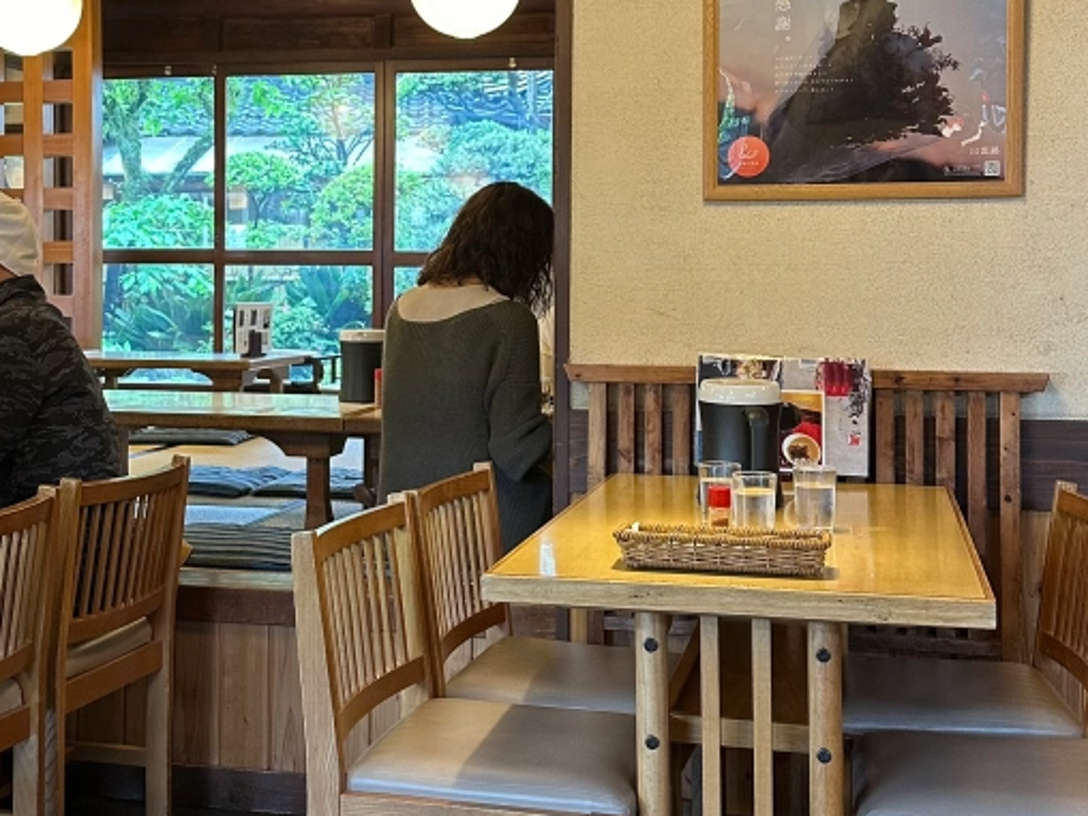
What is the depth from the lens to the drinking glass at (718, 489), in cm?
253.7
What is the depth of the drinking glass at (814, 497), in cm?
256.4
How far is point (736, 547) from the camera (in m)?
2.180
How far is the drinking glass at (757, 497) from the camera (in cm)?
245.3
